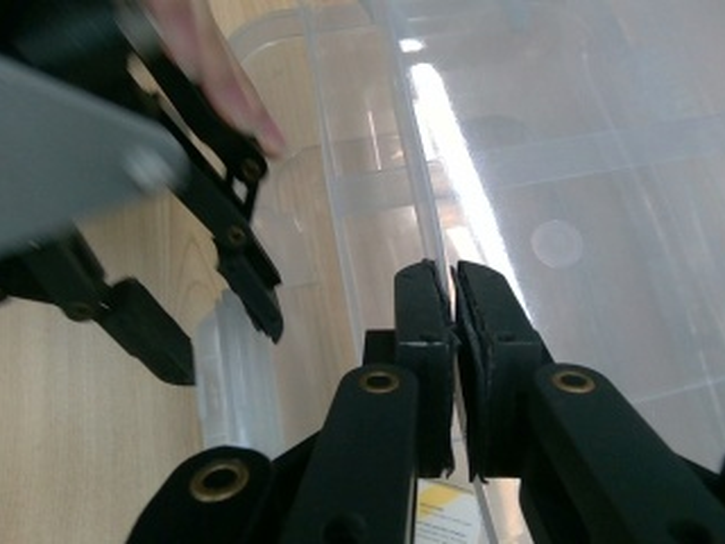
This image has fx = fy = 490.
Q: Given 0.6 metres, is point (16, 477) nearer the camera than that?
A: yes
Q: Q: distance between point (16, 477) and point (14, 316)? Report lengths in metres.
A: 0.089 metres
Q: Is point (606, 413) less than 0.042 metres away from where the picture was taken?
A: no
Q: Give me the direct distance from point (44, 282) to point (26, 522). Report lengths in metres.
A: 0.185 metres
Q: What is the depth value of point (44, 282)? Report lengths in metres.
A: 0.152 metres
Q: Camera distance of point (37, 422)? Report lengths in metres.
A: 0.280 metres
